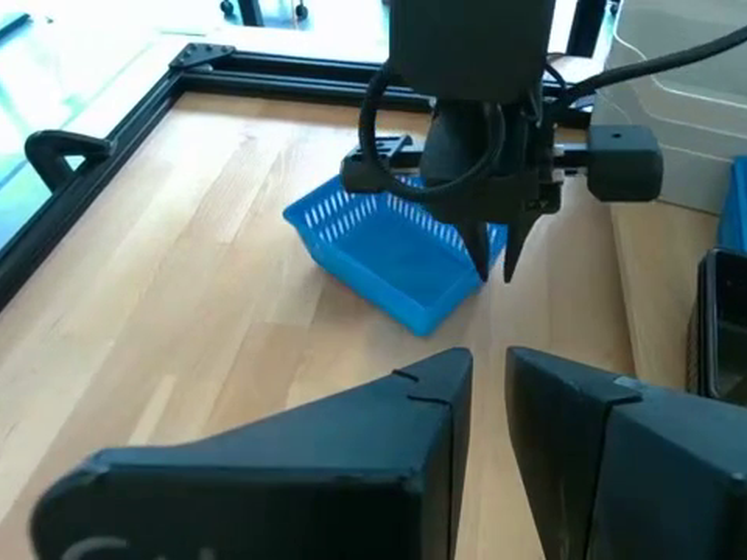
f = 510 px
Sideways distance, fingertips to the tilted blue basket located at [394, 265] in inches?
Left 2.2 in.

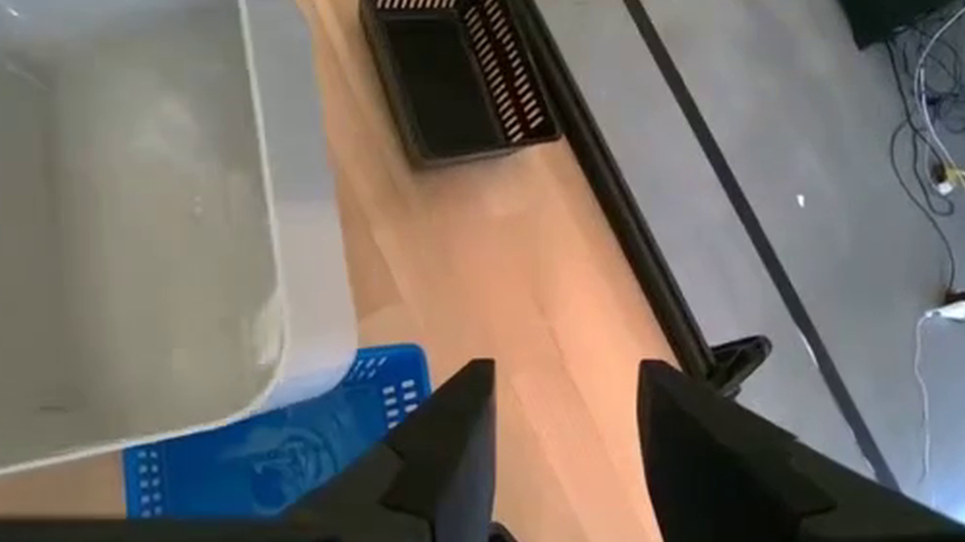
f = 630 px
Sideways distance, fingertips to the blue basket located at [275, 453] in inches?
Left 5.4 in.

